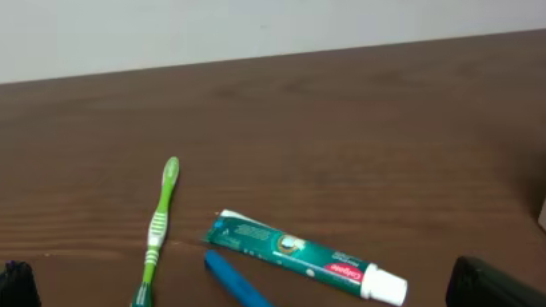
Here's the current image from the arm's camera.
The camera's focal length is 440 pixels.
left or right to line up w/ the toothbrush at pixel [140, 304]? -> left
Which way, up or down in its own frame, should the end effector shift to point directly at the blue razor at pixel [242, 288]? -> down
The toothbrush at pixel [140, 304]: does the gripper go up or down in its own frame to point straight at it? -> down
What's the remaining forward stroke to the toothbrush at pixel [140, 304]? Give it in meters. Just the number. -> 0.126
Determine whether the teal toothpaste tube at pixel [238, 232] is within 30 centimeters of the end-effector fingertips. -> Yes
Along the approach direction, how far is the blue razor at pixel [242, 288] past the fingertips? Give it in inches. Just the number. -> 5.1
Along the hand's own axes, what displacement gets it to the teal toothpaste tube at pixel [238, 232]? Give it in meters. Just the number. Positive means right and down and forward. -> (0.005, 0.135, 0.179)
